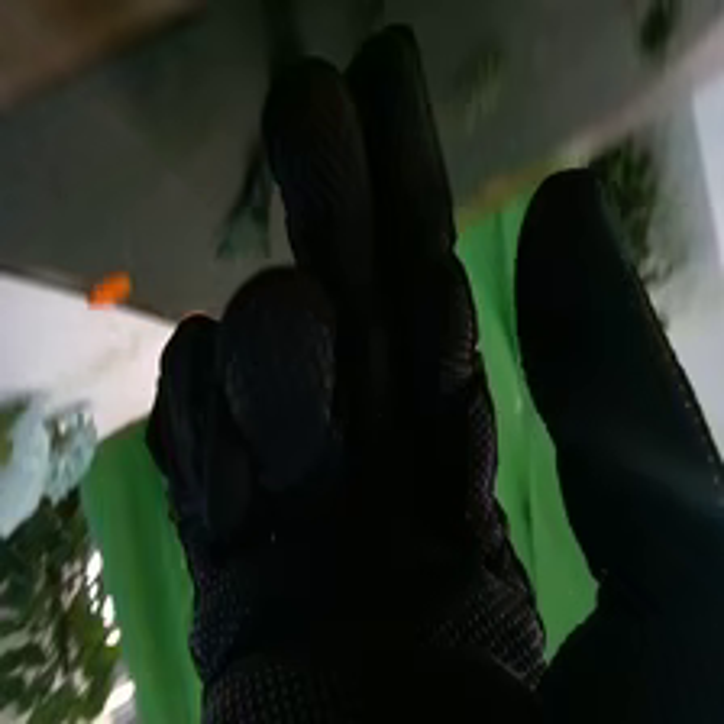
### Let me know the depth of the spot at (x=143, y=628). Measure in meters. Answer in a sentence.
The camera is 1.32 meters from the spot at (x=143, y=628).

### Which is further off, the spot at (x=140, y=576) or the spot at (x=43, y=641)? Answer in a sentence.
The spot at (x=43, y=641) is the more distant one.

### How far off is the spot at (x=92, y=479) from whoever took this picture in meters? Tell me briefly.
About 1.29 meters from the camera.

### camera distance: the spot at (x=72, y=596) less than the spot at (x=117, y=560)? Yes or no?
No

